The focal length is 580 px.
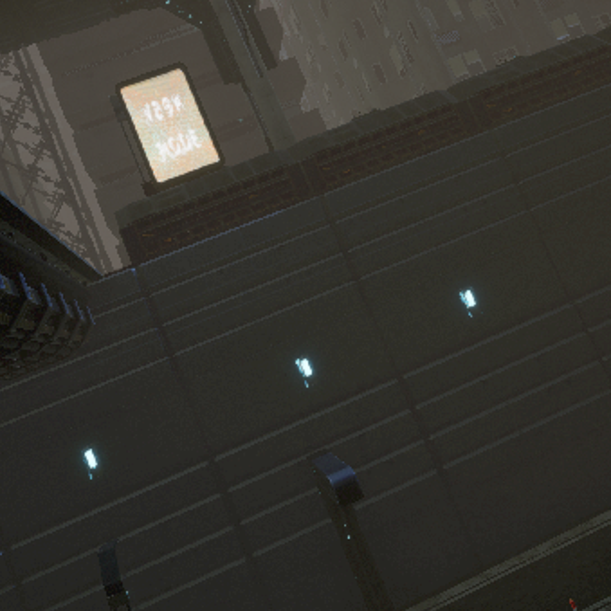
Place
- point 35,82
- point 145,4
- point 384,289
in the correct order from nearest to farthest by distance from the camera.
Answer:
1. point 384,289
2. point 145,4
3. point 35,82

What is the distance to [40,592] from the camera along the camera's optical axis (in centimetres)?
1524

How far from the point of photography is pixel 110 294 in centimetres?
1639

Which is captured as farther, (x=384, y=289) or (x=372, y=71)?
(x=372, y=71)

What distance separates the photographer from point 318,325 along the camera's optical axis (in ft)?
56.6

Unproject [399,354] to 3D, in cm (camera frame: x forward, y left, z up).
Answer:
(1764, -274, -143)

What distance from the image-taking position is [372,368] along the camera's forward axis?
17.5 metres

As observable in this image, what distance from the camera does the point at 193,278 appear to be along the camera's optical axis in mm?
16828

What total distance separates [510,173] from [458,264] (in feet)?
11.5

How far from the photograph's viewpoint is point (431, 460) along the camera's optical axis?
56.4 feet

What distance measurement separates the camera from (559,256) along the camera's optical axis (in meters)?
18.8

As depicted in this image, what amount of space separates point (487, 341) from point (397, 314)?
282 centimetres

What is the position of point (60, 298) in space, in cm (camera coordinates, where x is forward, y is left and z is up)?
(1282, 565, 18)

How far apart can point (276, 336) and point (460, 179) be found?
761 centimetres

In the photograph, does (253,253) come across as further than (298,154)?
No

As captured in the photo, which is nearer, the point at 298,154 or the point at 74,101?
the point at 298,154

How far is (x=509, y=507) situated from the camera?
17596 mm

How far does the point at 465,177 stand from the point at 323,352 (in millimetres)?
7107

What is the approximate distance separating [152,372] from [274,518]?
537 centimetres

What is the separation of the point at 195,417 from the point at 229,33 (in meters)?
14.1

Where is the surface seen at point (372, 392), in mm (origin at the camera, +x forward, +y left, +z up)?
(17202, -1884, -2505)

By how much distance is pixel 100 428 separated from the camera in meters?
16.1

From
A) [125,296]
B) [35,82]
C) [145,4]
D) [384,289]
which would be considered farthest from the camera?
[35,82]
